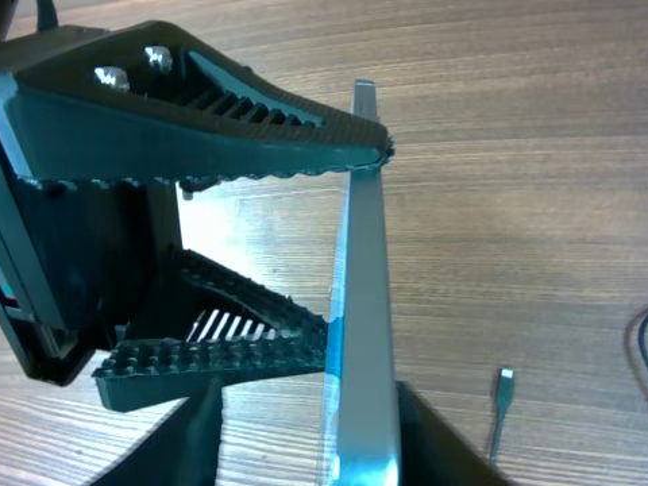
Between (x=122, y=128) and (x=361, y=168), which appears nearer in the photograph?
(x=122, y=128)

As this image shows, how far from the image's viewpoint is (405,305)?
0.41 meters

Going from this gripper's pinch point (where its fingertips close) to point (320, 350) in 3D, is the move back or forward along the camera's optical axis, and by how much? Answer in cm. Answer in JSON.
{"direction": "forward", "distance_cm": 5.6}

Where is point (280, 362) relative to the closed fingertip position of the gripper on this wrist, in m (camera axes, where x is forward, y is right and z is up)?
(0.051, -0.011, -0.005)

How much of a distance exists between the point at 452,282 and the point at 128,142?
1.168 feet

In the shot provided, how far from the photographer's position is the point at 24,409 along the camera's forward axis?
0.46m

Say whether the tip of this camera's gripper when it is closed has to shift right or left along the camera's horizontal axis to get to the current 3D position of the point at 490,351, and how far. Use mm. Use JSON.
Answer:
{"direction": "right", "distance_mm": 148}

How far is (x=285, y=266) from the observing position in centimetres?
43.9

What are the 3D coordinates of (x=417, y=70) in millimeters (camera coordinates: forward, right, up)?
(458, 97, 179)

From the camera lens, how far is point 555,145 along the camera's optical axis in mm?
413

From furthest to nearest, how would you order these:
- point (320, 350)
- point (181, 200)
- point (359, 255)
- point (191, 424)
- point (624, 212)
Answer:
point (181, 200) > point (624, 212) > point (320, 350) > point (359, 255) > point (191, 424)

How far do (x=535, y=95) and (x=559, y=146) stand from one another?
0.06 metres

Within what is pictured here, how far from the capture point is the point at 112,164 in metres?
0.09

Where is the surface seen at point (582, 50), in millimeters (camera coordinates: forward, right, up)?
(428, 249, 185)

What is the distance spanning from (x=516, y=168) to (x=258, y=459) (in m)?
0.36

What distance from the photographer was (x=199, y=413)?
7.4 cm

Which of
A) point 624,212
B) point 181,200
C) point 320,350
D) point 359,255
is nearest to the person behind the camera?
point 359,255

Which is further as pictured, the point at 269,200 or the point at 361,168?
the point at 269,200

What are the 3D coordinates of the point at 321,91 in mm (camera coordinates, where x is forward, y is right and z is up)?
(475, -3, 165)

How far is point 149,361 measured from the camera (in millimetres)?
142

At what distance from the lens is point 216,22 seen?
52.6cm

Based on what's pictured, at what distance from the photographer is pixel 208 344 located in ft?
0.50

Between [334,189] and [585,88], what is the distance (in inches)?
10.03

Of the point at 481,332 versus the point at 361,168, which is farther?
the point at 481,332

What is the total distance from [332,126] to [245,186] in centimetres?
37.2

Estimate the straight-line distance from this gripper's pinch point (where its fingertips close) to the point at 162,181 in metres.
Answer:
0.06

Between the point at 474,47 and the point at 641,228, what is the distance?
232 millimetres
